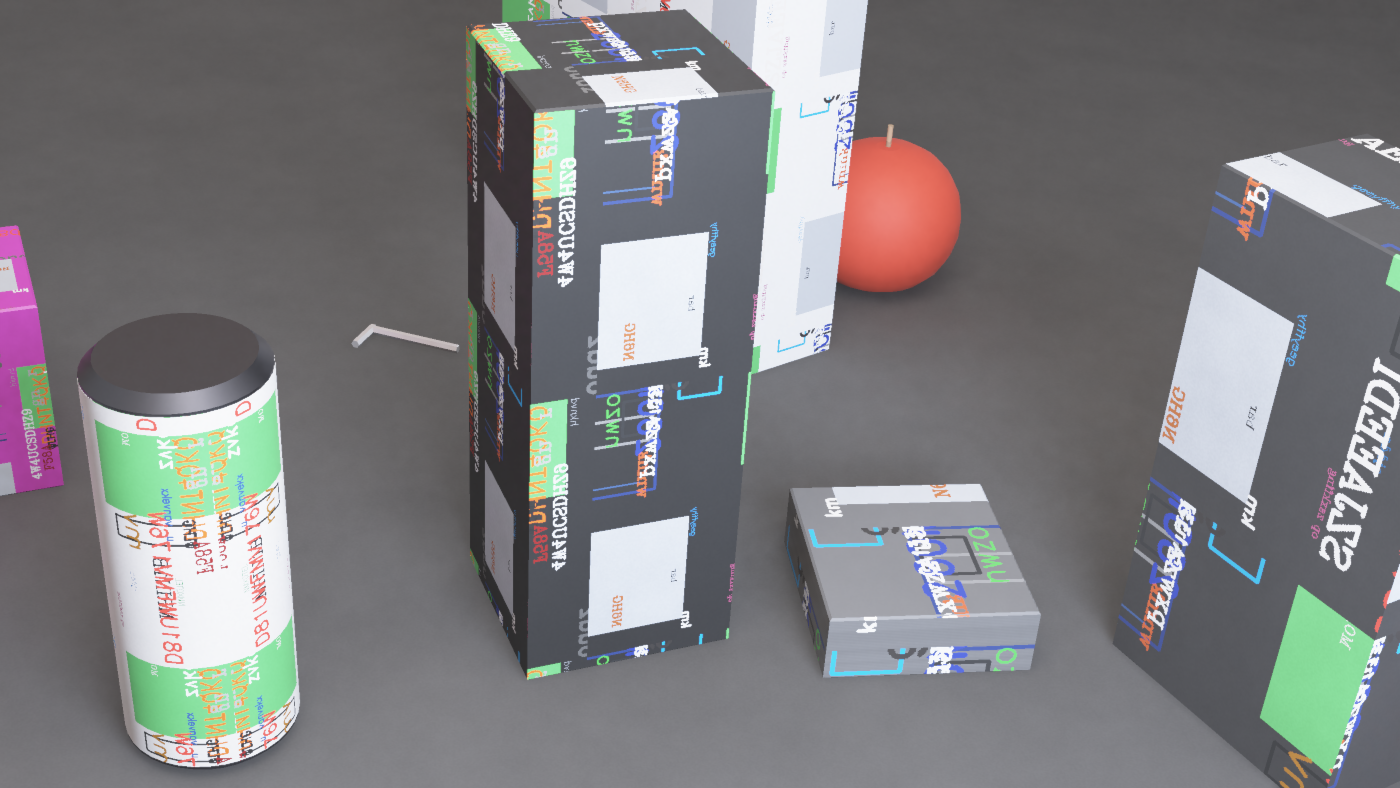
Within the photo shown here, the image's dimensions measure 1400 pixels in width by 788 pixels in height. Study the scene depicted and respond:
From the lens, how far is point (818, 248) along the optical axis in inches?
29.78

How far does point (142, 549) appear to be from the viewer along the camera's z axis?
19.58 inches

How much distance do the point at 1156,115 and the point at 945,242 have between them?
1.008ft

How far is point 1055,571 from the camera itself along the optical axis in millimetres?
658

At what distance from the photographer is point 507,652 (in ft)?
1.968

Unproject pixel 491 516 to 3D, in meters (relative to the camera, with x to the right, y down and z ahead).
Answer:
(-0.070, 0.041, 0.602)

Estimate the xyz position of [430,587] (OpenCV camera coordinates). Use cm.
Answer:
(-9.5, 6.8, 62.8)

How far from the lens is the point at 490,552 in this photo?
24.05 inches

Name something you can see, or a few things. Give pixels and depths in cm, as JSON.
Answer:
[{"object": "box", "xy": [908, 581], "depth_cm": 60.5}]

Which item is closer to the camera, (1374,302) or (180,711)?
(1374,302)

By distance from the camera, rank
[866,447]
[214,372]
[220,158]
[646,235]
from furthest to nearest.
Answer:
1. [220,158]
2. [866,447]
3. [646,235]
4. [214,372]

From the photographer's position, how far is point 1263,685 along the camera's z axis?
1.840ft

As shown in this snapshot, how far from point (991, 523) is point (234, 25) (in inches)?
25.99

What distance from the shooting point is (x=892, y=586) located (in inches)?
23.70

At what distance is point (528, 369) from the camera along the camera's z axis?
0.529 meters

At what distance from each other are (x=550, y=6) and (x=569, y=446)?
31.4cm

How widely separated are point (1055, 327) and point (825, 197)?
0.145 meters

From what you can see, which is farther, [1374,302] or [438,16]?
[438,16]
